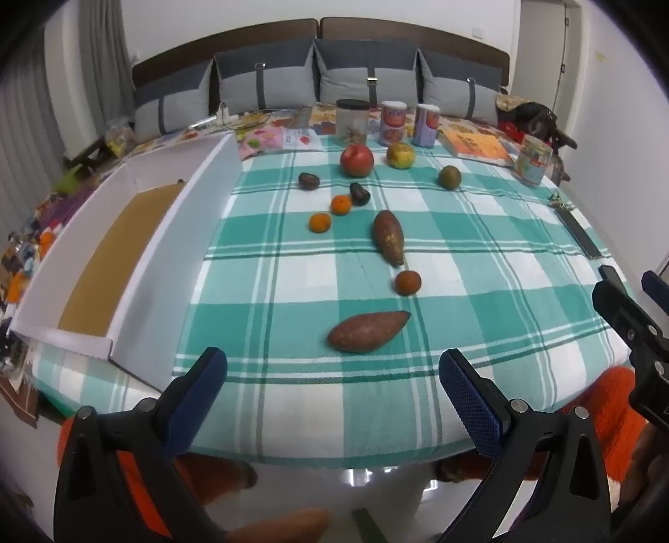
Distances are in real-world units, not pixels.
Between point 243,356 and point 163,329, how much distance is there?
0.095 meters

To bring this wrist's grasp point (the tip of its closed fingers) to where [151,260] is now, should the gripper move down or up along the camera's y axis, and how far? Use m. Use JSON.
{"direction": "up", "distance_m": 0.051}

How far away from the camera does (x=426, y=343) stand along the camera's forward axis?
26.2cm

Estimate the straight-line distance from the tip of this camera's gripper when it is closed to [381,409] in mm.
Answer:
136

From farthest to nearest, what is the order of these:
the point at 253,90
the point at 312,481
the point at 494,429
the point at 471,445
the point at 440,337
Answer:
the point at 253,90 > the point at 312,481 > the point at 440,337 > the point at 471,445 > the point at 494,429

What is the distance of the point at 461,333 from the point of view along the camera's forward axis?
267 millimetres

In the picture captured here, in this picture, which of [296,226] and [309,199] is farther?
[309,199]

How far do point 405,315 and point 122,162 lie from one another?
56.88 inches

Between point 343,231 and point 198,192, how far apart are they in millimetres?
222

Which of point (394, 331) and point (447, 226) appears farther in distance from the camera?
point (447, 226)

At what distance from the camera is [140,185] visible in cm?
46.9

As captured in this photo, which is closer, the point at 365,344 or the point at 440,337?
the point at 365,344

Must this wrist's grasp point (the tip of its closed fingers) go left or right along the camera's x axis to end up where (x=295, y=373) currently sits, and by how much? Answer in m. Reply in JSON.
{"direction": "left", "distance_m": 0.036}

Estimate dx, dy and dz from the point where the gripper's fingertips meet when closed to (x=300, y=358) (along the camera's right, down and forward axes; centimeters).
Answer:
(-3.1, 5.0, 12.5)

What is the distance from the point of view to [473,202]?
0.440 metres

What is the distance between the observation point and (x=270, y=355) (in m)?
0.258

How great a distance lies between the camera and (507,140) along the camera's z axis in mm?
1011

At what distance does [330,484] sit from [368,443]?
721mm

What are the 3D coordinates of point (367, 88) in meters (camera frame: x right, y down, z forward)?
(0.194, -0.996, 1.094)

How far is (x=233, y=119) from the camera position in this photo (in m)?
1.062

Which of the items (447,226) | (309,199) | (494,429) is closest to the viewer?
(494,429)

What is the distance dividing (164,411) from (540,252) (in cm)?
52.9

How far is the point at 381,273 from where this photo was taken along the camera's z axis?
326 millimetres

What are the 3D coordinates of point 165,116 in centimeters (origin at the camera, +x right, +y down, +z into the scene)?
(-95.4, -92.1, 104.3)

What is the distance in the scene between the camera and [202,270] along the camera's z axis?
33.6 centimetres

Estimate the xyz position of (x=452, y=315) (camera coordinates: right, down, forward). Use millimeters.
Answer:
(146, 47, 283)

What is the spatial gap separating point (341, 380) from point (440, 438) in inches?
4.59
